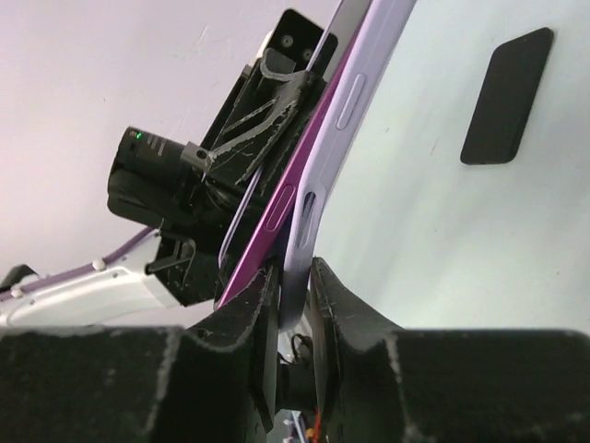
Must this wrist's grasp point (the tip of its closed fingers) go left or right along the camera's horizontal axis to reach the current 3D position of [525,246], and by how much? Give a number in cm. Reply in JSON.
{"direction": "right", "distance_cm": 20.6}

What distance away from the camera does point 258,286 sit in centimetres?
10.8

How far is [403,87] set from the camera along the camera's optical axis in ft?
1.981

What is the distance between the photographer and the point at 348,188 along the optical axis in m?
0.673

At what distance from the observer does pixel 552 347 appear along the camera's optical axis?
3.3 cm

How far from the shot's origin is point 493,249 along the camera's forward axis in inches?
13.89

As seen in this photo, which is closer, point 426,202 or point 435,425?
point 435,425

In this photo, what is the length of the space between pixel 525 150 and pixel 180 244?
338 millimetres

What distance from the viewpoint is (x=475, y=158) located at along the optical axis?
1.326 feet

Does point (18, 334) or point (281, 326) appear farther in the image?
point (281, 326)

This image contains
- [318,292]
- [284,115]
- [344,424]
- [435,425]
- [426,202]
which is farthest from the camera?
[426,202]

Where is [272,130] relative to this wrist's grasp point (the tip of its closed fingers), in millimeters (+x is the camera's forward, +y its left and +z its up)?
(14, 11, 59)

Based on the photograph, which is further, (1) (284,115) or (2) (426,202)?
(2) (426,202)

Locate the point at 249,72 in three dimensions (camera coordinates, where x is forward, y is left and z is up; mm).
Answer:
(241, 33, 101)

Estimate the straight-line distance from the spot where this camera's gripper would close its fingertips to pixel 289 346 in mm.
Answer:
573

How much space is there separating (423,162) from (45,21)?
61.2 centimetres

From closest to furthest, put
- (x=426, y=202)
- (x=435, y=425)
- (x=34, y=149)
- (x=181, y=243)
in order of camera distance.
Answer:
(x=435, y=425)
(x=181, y=243)
(x=426, y=202)
(x=34, y=149)

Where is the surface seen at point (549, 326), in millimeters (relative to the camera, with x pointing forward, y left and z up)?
(285, -201, -82)

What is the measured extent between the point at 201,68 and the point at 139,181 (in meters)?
0.460

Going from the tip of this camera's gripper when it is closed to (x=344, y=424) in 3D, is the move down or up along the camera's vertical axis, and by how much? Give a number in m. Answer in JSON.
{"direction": "down", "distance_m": 0.021}

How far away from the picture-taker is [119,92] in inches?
24.29

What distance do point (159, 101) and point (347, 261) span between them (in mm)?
436

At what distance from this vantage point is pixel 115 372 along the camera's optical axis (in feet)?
0.104

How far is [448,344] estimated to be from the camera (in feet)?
0.109

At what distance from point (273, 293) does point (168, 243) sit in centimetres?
22.3

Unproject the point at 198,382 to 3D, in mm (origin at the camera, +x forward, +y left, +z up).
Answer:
(42, 12, -19)

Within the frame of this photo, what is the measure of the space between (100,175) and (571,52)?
69.2 cm
